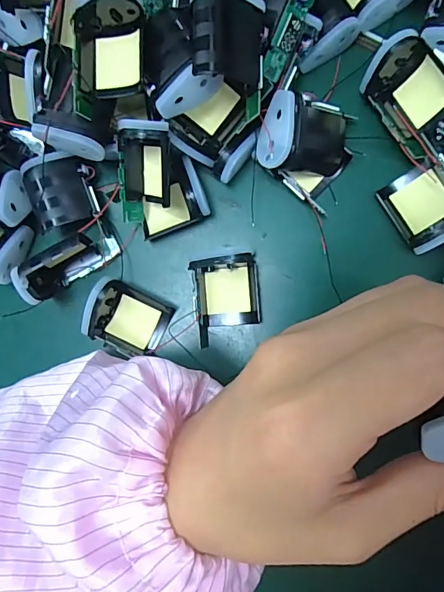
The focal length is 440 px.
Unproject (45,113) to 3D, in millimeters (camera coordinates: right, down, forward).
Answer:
(-87, -90, 217)

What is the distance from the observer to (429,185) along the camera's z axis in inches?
9.19

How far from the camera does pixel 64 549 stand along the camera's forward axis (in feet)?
0.45

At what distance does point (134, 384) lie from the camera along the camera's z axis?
0.524 feet

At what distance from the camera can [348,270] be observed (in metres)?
0.26

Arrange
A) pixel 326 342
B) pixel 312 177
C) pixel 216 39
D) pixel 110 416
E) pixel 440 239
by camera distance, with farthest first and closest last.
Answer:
1. pixel 312 177
2. pixel 440 239
3. pixel 216 39
4. pixel 110 416
5. pixel 326 342

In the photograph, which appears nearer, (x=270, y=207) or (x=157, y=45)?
(x=157, y=45)

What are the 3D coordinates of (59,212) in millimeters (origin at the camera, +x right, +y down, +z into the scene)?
(-92, -48, 250)

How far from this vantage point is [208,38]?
0.20 m

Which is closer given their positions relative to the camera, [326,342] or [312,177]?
[326,342]

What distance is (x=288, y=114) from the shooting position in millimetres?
211

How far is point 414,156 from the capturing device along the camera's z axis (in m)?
0.23

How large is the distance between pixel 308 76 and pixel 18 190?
0.18m

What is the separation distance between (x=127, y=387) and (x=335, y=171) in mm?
166

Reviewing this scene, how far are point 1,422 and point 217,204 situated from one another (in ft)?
0.53

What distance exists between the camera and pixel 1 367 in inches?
10.29

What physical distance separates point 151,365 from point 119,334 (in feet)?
0.29

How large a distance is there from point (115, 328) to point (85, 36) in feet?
0.49

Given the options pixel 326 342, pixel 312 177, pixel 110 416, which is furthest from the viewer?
pixel 312 177

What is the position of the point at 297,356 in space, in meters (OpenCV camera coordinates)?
(0.021, 0.017, 0.124)

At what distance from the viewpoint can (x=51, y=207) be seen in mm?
247

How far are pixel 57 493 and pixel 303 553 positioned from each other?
7.9 cm

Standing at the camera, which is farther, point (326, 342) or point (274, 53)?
point (274, 53)
